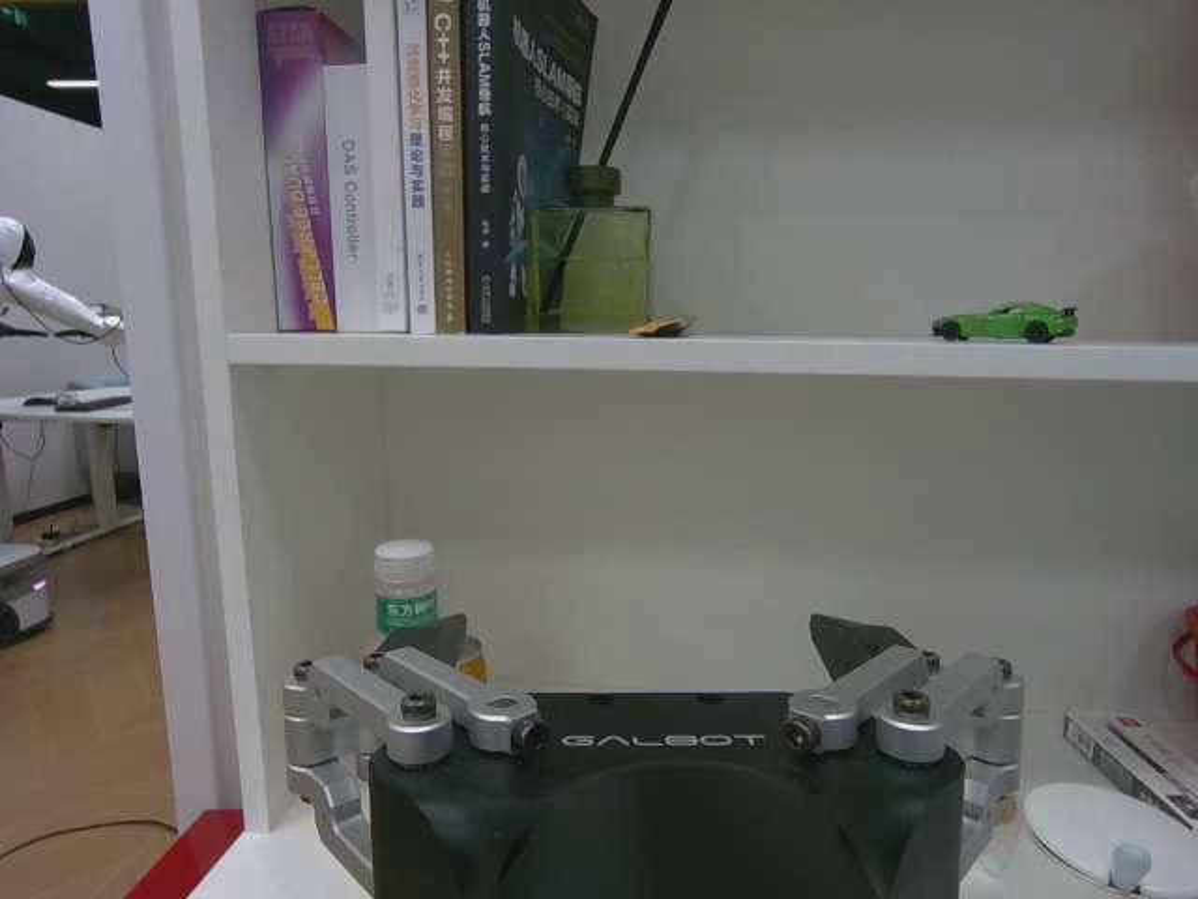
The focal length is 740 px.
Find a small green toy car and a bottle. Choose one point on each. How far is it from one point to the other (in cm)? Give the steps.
Small green toy car: at (1034, 323), depth ~ 44.7 cm
Bottle: at (405, 562), depth ~ 48.6 cm
Offset across the image ~ 42.2 cm
Depth offset = 48.6 - 44.7 = 3.9 cm
Total distance = sqrt(offset across the image**2 + depth offset**2) = sqrt(42.2**2 + 3.9**2) = 42.4 cm
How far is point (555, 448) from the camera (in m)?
0.684
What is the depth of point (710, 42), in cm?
60.5
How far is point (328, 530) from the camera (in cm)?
58.9
